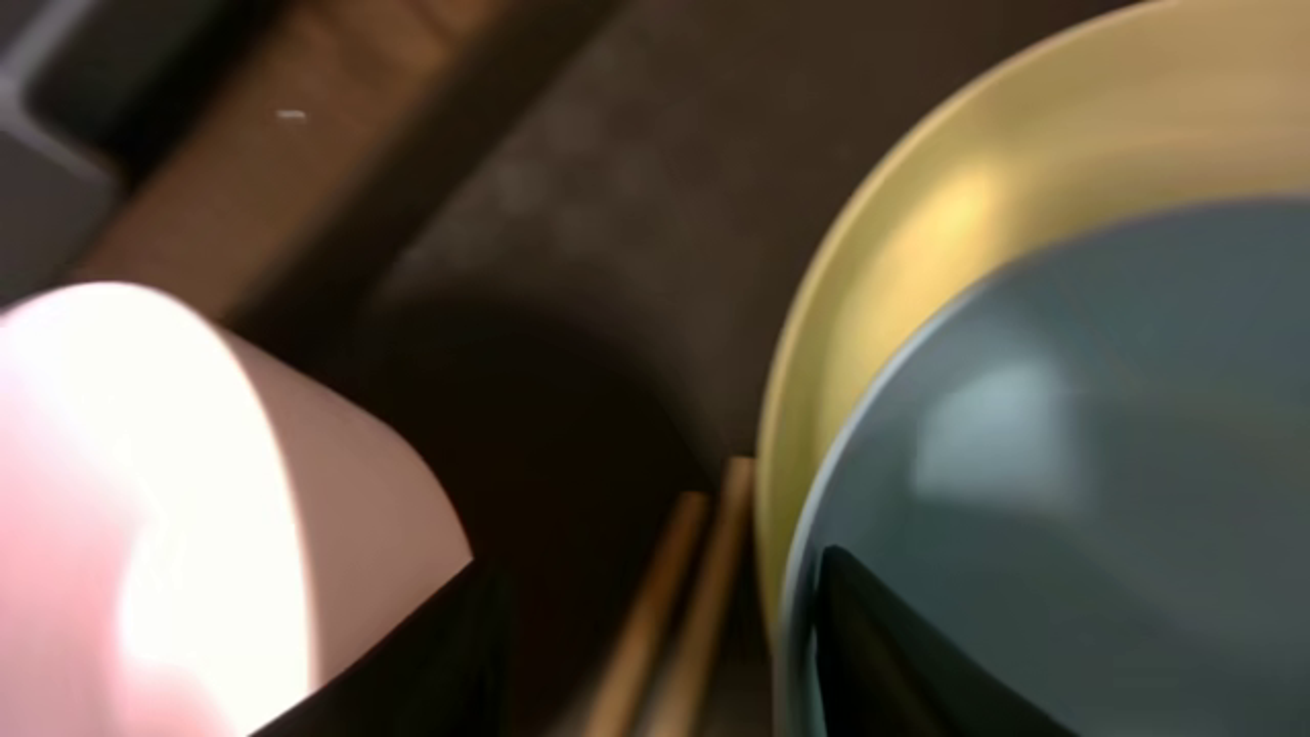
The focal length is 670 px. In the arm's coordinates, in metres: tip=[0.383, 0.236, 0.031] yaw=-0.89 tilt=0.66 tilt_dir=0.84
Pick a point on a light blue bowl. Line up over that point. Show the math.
Light blue bowl: at (1061, 488)
Going straight down, the gripper lands at: (670, 584)
Offset right in the image ≈ 0.067 m
Offset up in the image ≈ 0.018 m
Image right, in the arm's axes = (cos(yaw), sin(yaw)) = (cos(-0.89), sin(-0.89)) = (0.629, -0.777)
Image up, in the arm's axes = (-sin(yaw), cos(yaw)) = (0.777, 0.629)
Move = offset right × image right + offset up × image up = 0.067 × (0.629, -0.777) + 0.018 × (0.777, 0.629) = (0.056, -0.041) m
New position = tip + move = (0.383, 0.236) + (0.056, -0.041) = (0.439, 0.195) m
Distance to move = √(0.056² + (-0.041)²) = 0.069 m
Lined up before moving (within 0.02 m)? 0.069 ≥ 0.02, so no
